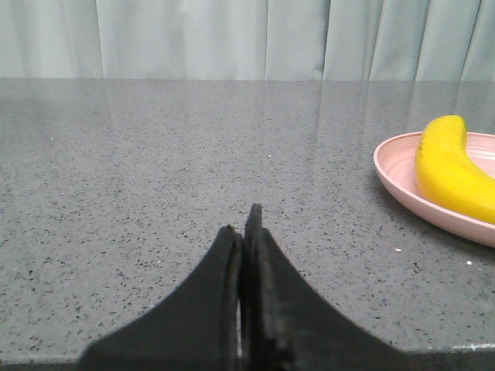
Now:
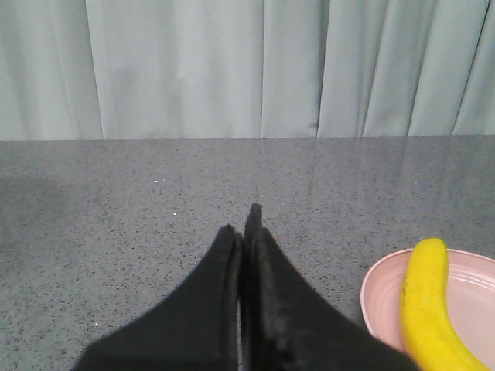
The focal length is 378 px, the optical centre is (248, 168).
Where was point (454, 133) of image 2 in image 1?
[462, 78]
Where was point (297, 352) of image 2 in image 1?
on the gripper
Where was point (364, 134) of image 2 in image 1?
[371, 77]
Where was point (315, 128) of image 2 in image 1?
[321, 71]
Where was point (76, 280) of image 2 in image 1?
[72, 160]
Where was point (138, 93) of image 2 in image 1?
[139, 29]
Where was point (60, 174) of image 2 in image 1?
[59, 98]
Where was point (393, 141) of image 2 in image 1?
[400, 82]
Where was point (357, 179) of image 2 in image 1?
[365, 104]
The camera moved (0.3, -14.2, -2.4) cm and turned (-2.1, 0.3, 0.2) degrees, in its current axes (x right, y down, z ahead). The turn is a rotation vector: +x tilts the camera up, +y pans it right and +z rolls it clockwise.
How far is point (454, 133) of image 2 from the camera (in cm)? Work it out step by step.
Match in image 1: (462, 78)
Lens distortion: small
Without the rotation = (462, 78) rotated by (2.1, -0.3, -0.2) degrees = (461, 63)
Shift in y = 63 − 133 = -70 px
Pixels from centre = 63 − 168 = -105 px
Depth = (focal length × move down − pixels from centre × move ahead) ÷ shift = (378 × (-14.2) − (-105) × (-2.4)) ÷ (-70) = (-5367.6 − 252) ÷ (-70) = -5619.6 ÷ (-70) = 80.3 cm
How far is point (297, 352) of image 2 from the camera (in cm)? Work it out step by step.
Match in image 1: it moves with the camera, so can't triangulate
Estimated depth ≈ 5.5 cm
